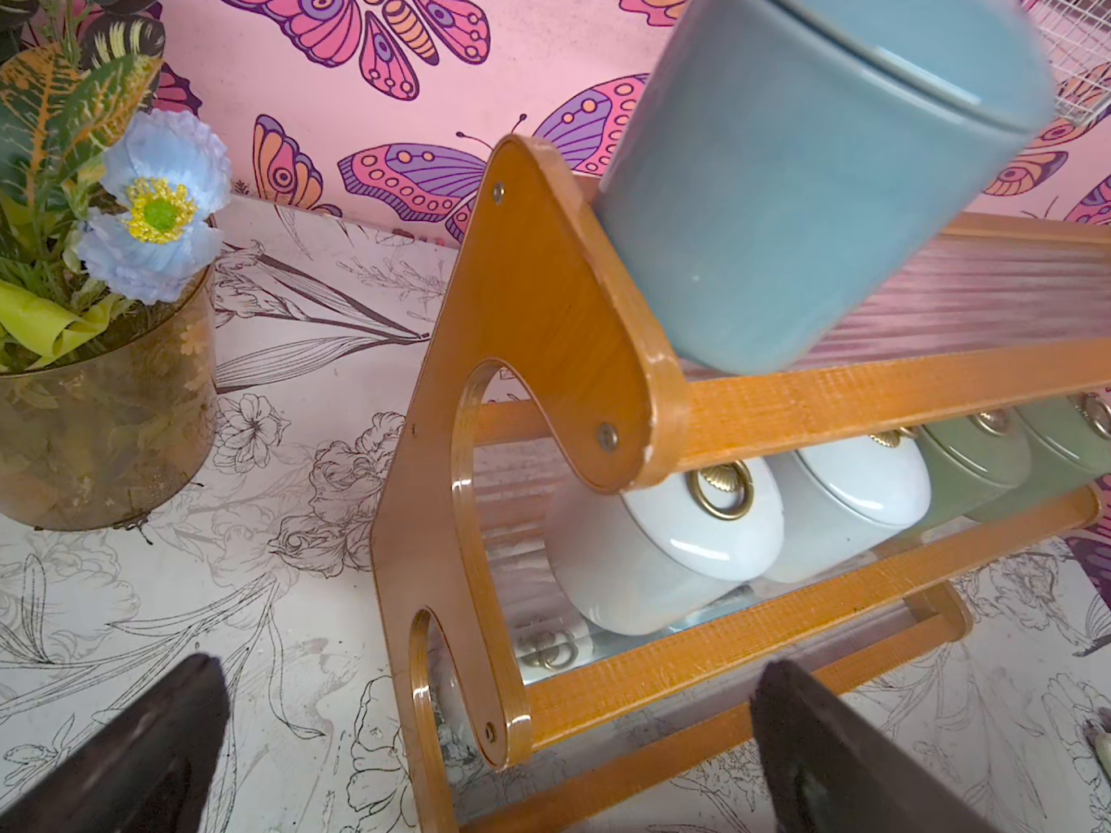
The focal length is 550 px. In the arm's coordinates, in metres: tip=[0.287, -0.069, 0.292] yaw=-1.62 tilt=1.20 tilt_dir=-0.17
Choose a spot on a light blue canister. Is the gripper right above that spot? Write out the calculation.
Light blue canister: at (852, 85)
Spot straight below the gripper: (336, 824)
Gap right in the picture ≈ 0.040 m
Gap up in the picture ≈ 0.076 m
Picture right, in the arm's axes = (cos(yaw), sin(yaw)) = (cos(-1.62), sin(-1.62)) = (-0.049, -0.999)
Picture up, in the arm's axes = (-sin(yaw), cos(yaw)) = (0.999, -0.049)
Move = gap right * picture right + gap up * picture up = 0.040 * (-0.049, -0.999) + 0.076 * (0.999, -0.049) = (0.074, -0.044) m
Target = tip + move = (0.287, -0.069) + (0.074, -0.044) = (0.361, -0.113) m
Length of the move = sqrt(0.074^2 + (-0.044)^2) = 0.086 m
Lined up (within 0.02 m)? 0.086 >= 0.02, so no
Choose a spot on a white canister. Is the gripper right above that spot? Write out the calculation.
White canister: at (646, 553)
Spot straight below the gripper: (336, 824)
Gap right in the picture ≈ 0.077 m
Gap up in the picture ≈ 0.061 m
Picture right, in the arm's axes = (cos(yaw), sin(yaw)) = (cos(-1.62), sin(-1.62)) = (-0.049, -0.999)
Picture up, in the arm's axes = (-sin(yaw), cos(yaw)) = (0.999, -0.049)
Move = gap right * picture right + gap up * picture up = 0.077 * (-0.049, -0.999) + 0.061 * (0.999, -0.049) = (0.057, -0.080) m
Target = tip + move = (0.287, -0.069) + (0.057, -0.080) = (0.344, -0.149) m
Length of the move = sqrt(0.057^2 + (-0.080)^2) = 0.098 m
Lined up (within 0.02 m)? 0.098 >= 0.02, so no
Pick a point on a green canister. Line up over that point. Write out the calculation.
Green canister: at (1069, 427)
Spot straight below the gripper: (336, 824)
Gap right in the picture ≈ 0.354 m
Gap up in the picture ≈ 0.161 m
Picture right, in the arm's axes = (cos(yaw), sin(yaw)) = (cos(-1.62), sin(-1.62)) = (-0.049, -0.999)
Picture up, in the arm's axes = (-sin(yaw), cos(yaw)) = (0.999, -0.049)
Move = gap right * picture right + gap up * picture up = 0.354 * (-0.049, -0.999) + 0.161 * (0.999, -0.049) = (0.143, -0.362) m
Target = tip + move = (0.287, -0.069) + (0.143, -0.362) = (0.430, -0.431) m
Length of the move = sqrt(0.143^2 + (-0.362)^2) = 0.389 m
Lined up already (within 0.02 m)? 0.389 >= 0.02, so no
